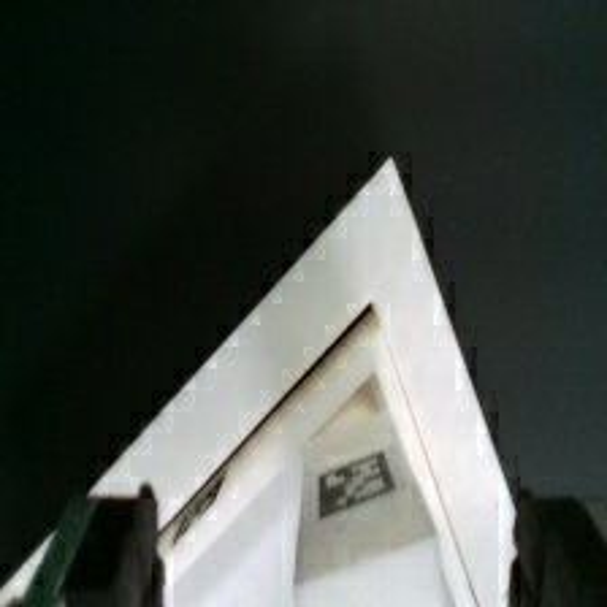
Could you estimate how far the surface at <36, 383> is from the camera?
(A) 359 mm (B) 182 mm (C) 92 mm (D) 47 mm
(B) 182 mm
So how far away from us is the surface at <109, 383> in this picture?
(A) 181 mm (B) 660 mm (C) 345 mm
(A) 181 mm
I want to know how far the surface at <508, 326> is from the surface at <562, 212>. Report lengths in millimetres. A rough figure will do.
33 mm
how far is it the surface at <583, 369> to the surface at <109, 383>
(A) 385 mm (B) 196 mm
(B) 196 mm
